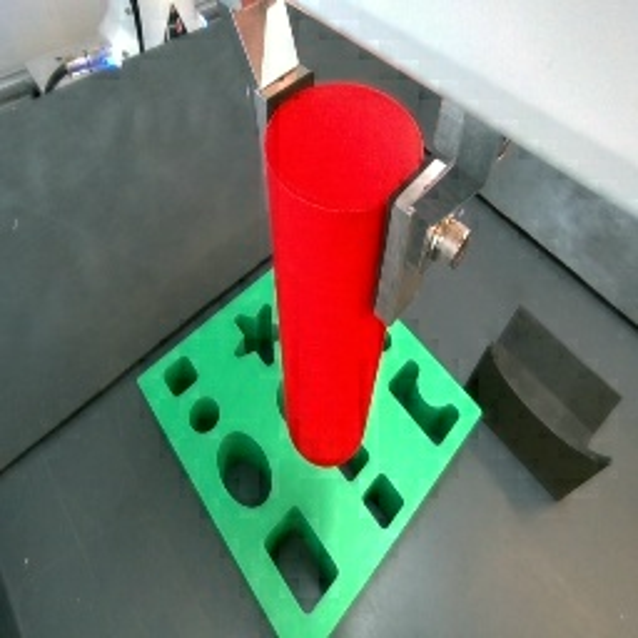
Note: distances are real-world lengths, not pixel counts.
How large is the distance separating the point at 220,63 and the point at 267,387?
294 mm

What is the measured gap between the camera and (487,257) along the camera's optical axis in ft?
1.753

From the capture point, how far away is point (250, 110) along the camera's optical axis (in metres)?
0.482

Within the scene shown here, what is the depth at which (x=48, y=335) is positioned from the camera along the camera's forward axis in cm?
37.7

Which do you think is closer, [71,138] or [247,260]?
[71,138]

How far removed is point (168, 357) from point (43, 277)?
13.2 centimetres

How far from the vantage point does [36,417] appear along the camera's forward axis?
37.6 centimetres

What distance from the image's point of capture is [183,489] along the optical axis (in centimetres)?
36.9

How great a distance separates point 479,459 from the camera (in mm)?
400

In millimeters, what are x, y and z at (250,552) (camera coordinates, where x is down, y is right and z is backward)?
(134, -47, -302)

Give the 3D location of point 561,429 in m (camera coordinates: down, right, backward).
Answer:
(0.087, 0.268, -0.414)

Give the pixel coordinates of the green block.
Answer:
(208, 429)

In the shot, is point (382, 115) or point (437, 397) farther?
point (437, 397)

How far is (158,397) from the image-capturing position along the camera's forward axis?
1.168ft

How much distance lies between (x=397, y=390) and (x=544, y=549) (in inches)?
6.81

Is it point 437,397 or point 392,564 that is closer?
point 392,564

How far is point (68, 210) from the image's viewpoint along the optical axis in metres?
0.377

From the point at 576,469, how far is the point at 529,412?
2.08 inches
